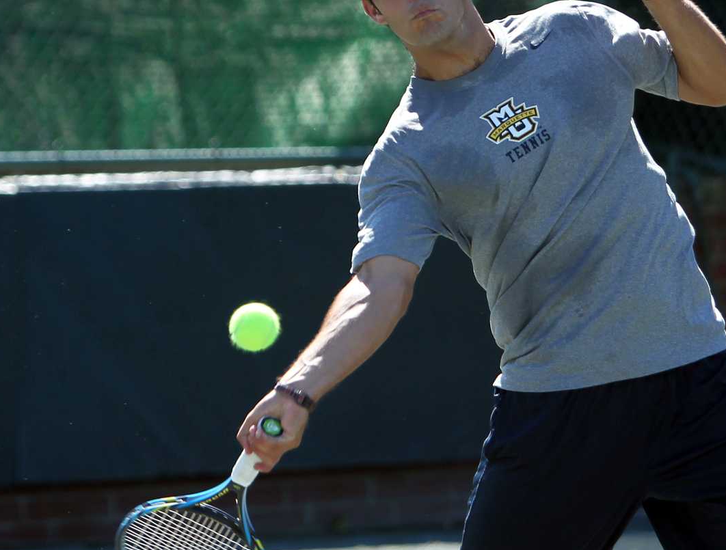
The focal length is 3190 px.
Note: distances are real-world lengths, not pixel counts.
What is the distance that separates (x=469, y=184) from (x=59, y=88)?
20.6 ft

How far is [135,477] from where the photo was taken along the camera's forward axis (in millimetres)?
12499

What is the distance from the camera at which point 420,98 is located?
7256 millimetres

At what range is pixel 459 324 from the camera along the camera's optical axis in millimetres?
13082

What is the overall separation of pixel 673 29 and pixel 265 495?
6.17 m

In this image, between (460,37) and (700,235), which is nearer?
(460,37)

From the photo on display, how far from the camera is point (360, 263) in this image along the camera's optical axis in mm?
6731

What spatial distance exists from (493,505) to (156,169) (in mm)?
6329

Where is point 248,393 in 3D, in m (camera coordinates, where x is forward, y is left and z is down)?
(12.73, 0.46, 0.47)

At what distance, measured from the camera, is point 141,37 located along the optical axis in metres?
13.2

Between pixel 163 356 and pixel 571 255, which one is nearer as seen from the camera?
pixel 571 255

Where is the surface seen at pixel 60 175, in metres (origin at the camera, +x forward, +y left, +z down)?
(12.97, 1.23, -0.41)

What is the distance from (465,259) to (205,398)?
1.25 meters

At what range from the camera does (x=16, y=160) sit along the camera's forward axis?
12810mm

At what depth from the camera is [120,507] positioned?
12719 mm

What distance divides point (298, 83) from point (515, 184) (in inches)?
263

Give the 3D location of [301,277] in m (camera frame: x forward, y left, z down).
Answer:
(12.76, 0.25, 0.01)

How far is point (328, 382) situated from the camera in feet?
20.4

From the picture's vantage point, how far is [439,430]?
515 inches

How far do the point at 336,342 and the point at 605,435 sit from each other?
0.88 metres

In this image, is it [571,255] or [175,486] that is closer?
[571,255]
